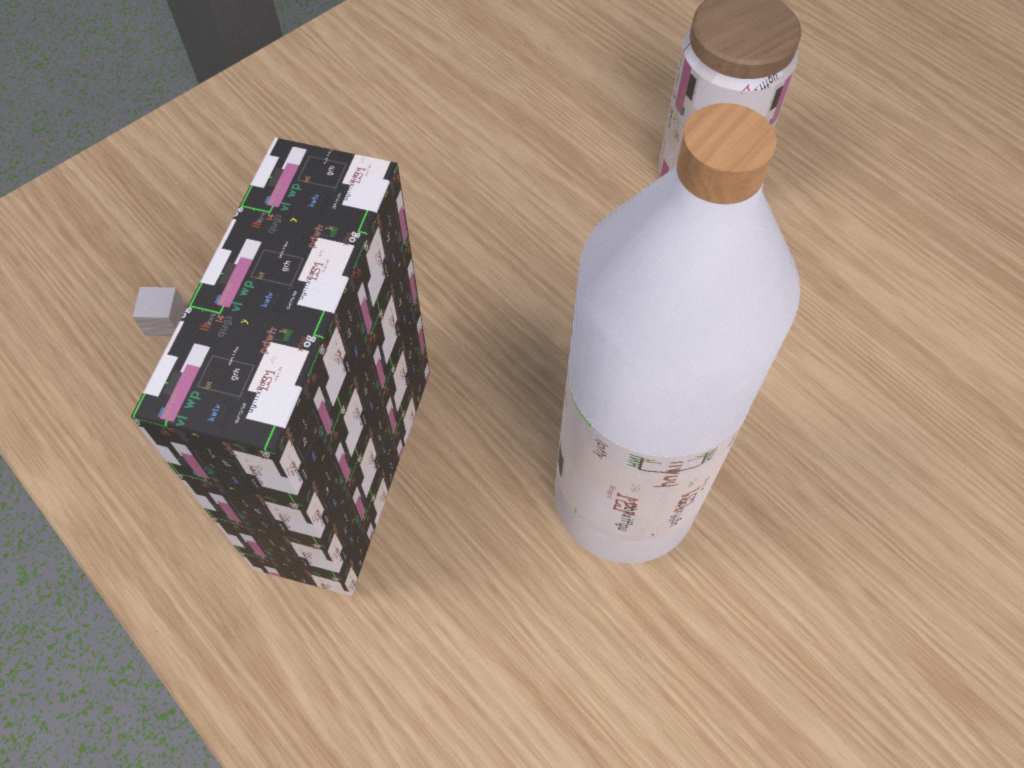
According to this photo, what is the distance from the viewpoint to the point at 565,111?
2.392ft

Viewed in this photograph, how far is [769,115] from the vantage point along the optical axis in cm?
60.6

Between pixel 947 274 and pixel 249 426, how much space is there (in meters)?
0.51

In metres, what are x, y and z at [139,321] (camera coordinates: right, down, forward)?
(-0.246, -0.041, 0.613)

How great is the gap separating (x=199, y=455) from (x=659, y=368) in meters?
0.20

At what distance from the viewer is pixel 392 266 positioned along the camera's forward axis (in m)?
0.47

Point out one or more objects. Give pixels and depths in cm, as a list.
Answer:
- block (158, 310): 61.1 cm

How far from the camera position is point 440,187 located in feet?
2.27

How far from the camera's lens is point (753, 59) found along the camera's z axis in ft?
1.85

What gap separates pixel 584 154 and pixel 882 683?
1.375 feet

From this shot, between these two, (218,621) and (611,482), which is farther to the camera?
(218,621)

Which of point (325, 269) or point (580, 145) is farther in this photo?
point (580, 145)

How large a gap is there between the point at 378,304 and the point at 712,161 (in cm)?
21.1

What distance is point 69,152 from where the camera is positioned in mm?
1865

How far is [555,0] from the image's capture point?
0.79 metres

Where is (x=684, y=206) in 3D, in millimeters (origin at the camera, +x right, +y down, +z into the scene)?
(59, -61, 317)

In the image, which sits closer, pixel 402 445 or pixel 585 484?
pixel 585 484

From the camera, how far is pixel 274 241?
16.30 inches
